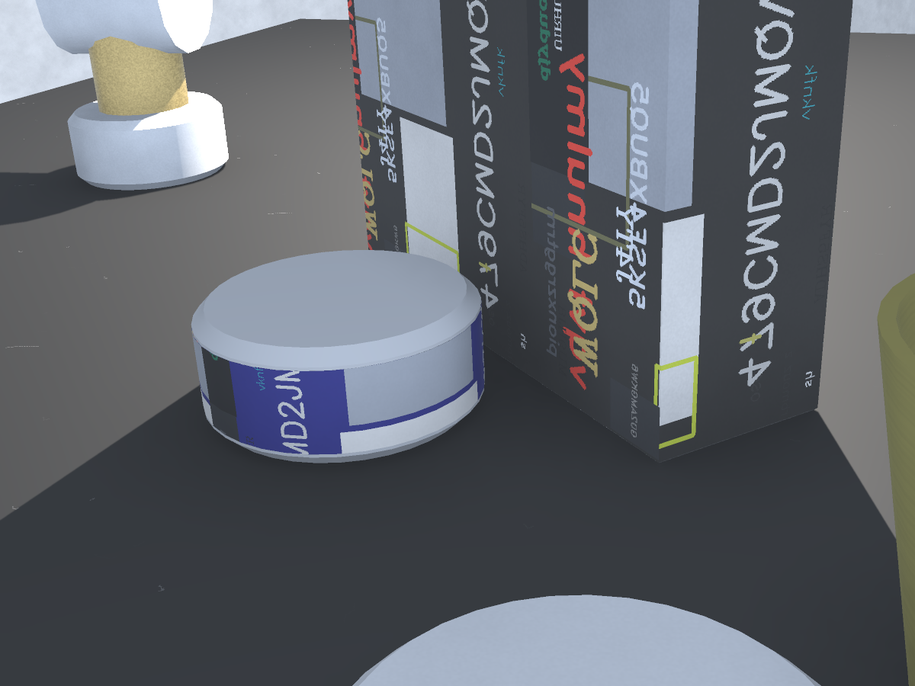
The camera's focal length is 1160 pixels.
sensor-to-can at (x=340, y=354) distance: 30.4 cm
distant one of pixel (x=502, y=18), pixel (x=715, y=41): pixel (x=502, y=18)
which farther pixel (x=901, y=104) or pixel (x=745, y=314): pixel (x=901, y=104)
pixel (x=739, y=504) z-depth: 29.0 cm
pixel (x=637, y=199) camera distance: 29.0 cm
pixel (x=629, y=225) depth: 29.5 cm
